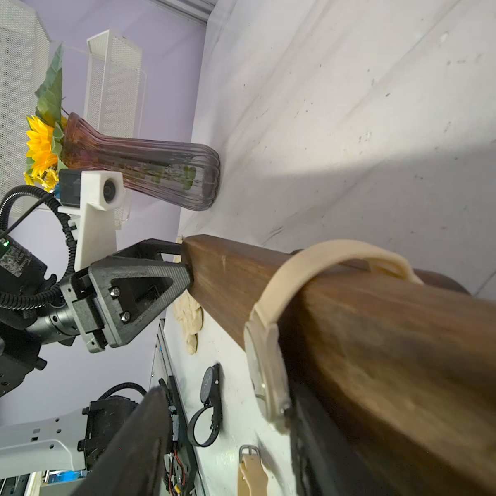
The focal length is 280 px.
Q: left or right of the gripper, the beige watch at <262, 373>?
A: Relative to my fingers, the beige watch at <262, 373> is on my right.
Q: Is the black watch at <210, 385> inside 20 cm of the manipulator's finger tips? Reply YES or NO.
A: NO
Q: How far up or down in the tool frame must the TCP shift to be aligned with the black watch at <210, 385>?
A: For the arm to point straight at the black watch at <210, 385>, its up/down shift in the tool frame is 21.1 cm down.
